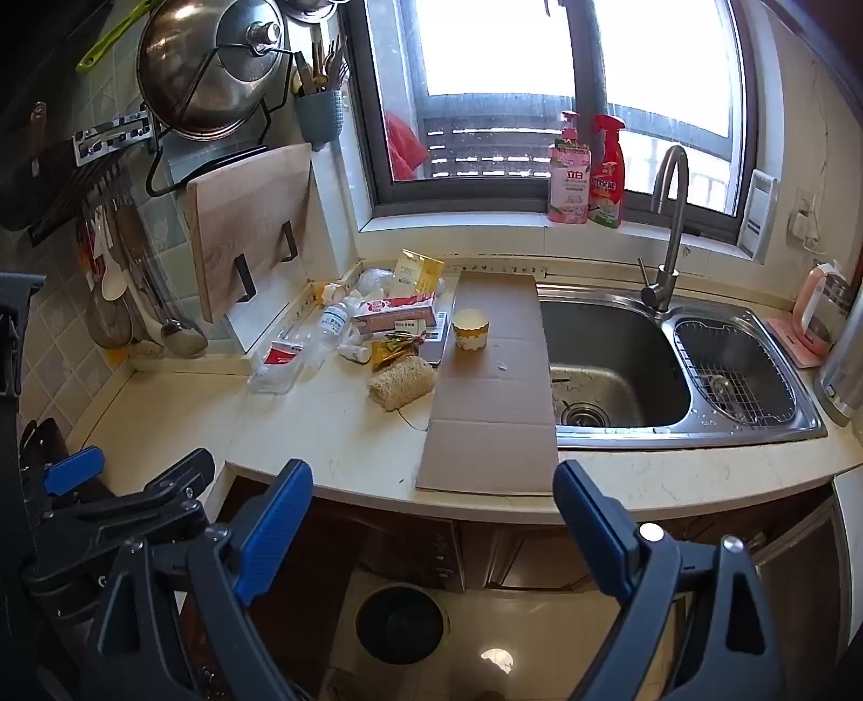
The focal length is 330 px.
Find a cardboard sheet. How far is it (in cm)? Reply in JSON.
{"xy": [490, 441], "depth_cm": 38.9}
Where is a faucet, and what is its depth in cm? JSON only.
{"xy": [654, 295], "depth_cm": 52.4}
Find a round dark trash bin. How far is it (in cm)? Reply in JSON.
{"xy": [399, 624], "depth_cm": 76.8}
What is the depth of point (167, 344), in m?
0.483
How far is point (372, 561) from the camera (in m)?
0.695
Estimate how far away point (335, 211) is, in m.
0.636
